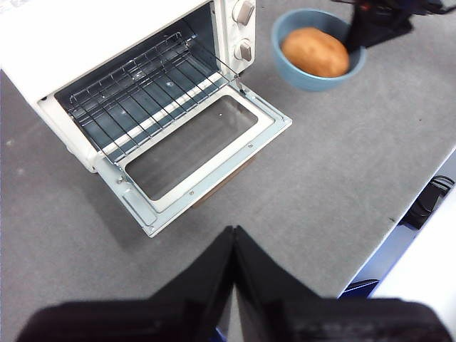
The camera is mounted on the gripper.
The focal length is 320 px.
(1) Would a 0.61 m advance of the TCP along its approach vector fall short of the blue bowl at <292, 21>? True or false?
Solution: False
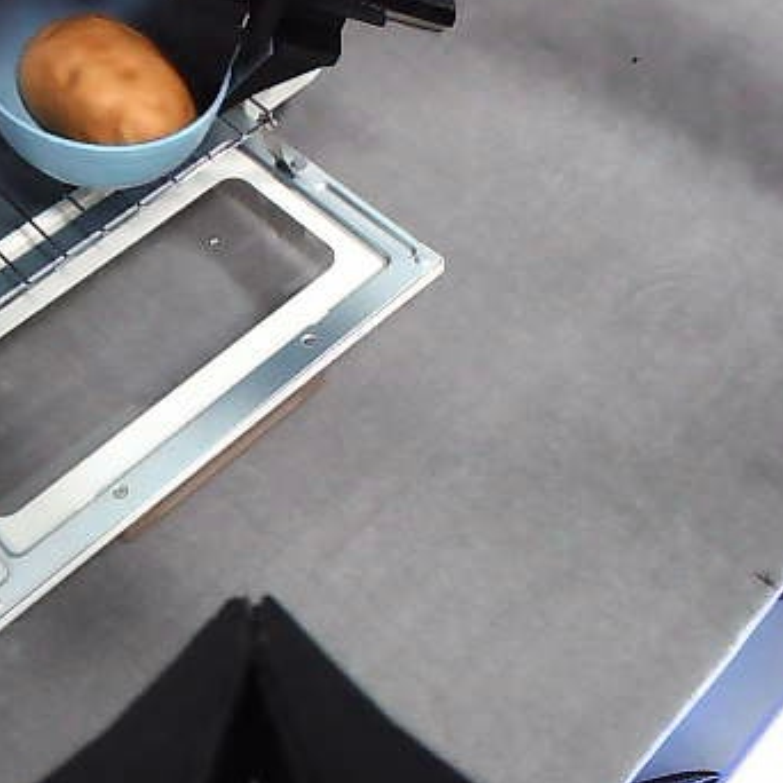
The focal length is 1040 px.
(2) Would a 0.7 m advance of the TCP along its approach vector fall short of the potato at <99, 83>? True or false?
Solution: False
